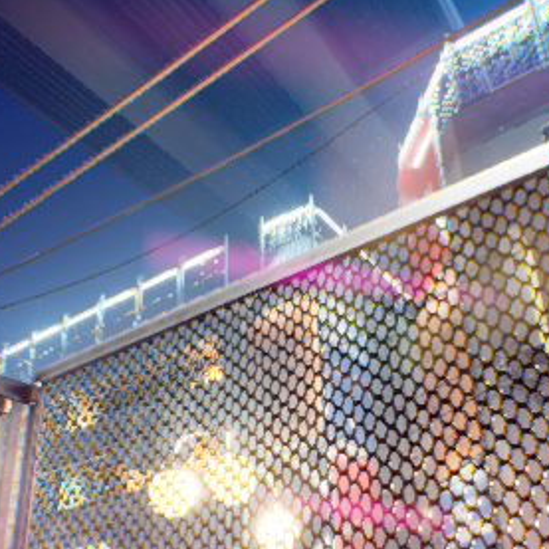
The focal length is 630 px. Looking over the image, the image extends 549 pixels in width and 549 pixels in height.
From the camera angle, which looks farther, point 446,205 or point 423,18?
point 423,18

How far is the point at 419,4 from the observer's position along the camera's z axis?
28.7 meters

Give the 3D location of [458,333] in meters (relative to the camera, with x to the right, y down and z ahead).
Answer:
(4.03, 1.35, 13.49)

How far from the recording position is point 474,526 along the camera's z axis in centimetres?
1165

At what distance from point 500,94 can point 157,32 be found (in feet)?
60.8

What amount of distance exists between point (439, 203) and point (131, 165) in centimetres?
3564

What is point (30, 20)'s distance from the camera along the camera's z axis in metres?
27.5

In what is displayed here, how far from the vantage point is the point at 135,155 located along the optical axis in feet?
117

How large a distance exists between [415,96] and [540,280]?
71.5ft

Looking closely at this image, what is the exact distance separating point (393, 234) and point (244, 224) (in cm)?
3830

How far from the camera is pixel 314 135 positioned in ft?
111

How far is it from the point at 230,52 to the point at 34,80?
9.12 m

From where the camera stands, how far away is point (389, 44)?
1185 inches

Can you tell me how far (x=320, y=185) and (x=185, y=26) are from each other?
37.2 feet

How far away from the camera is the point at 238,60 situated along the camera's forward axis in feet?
13.8

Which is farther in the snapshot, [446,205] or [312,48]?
[312,48]

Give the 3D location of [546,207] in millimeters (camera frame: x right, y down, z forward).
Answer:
(5591, -1275, 13127)

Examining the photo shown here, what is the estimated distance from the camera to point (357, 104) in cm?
3062

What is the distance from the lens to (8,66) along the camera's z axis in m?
31.3

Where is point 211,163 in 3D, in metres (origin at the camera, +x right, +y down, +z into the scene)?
(-2.96, -5.08, 33.62)
